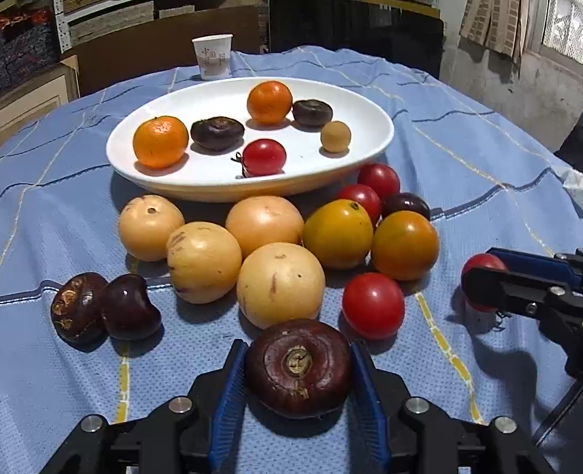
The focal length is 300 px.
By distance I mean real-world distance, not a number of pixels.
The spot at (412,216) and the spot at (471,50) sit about 70.1 inches from each other.
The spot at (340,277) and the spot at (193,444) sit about 4.7 inches from each other.
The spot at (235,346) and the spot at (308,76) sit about 19.9 inches from each other.
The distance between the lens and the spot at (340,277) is 6.4 inches.
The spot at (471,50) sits 48.8 inches from the camera.
